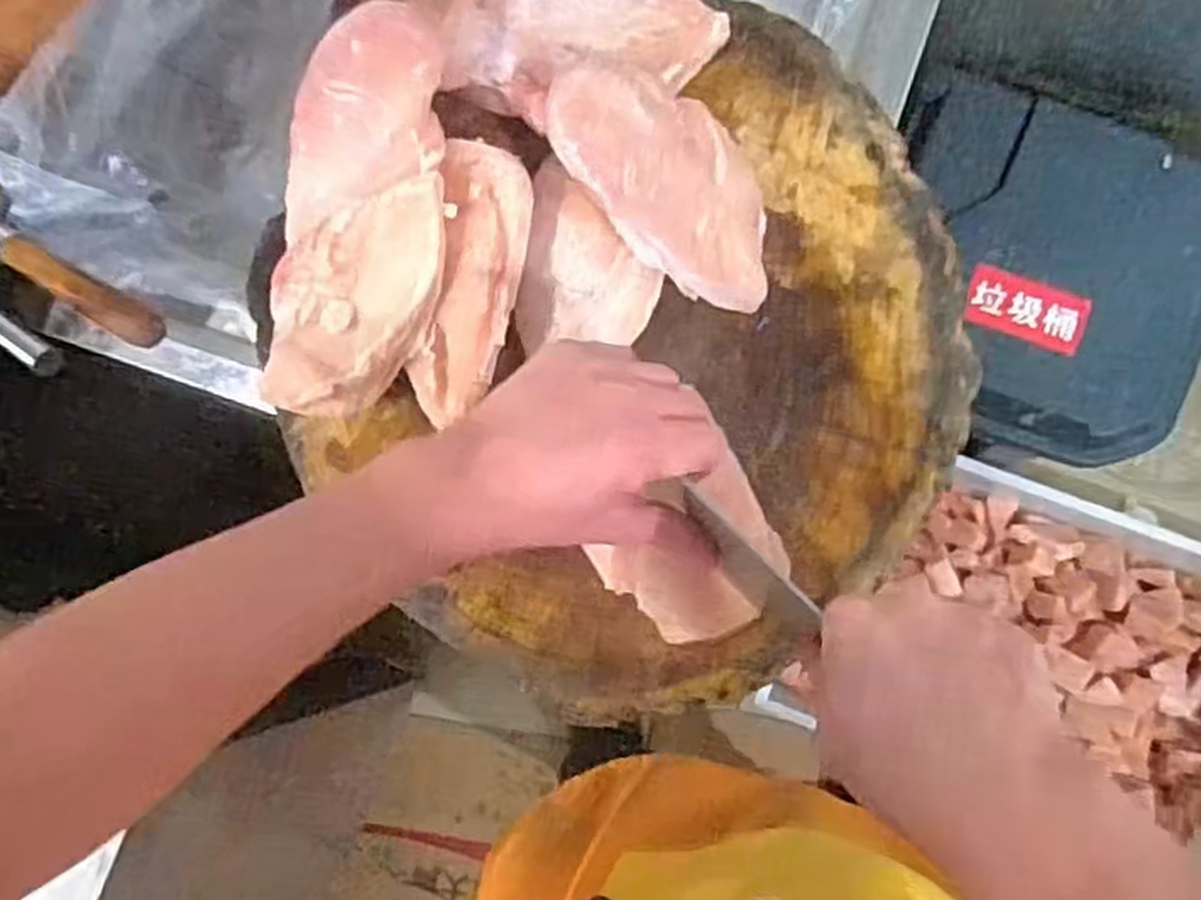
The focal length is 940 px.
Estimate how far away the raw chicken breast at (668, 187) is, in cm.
54.5
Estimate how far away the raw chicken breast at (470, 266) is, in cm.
55.6
